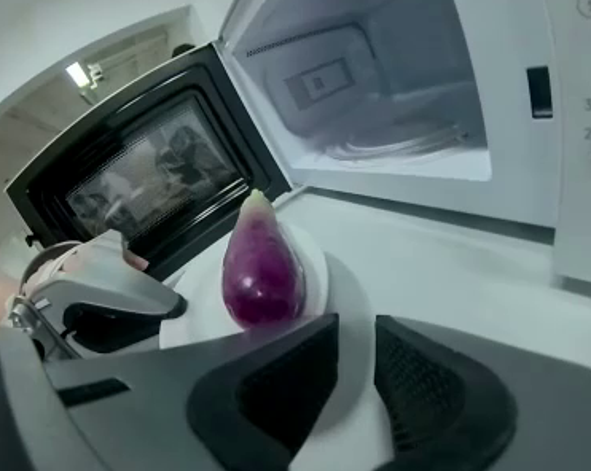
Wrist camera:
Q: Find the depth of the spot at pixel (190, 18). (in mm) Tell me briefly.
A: Estimated at 1882 millimetres.
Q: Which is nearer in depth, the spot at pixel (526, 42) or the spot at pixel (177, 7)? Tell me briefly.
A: The spot at pixel (526, 42).
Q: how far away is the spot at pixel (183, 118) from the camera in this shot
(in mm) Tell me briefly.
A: I'd say 303 millimetres.
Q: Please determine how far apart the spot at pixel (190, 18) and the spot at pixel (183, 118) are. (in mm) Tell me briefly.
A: Somewhere around 2743 millimetres.
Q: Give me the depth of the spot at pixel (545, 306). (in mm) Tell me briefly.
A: About 87 millimetres.
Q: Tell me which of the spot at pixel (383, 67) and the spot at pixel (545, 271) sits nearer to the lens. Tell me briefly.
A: Looks like the spot at pixel (545, 271).
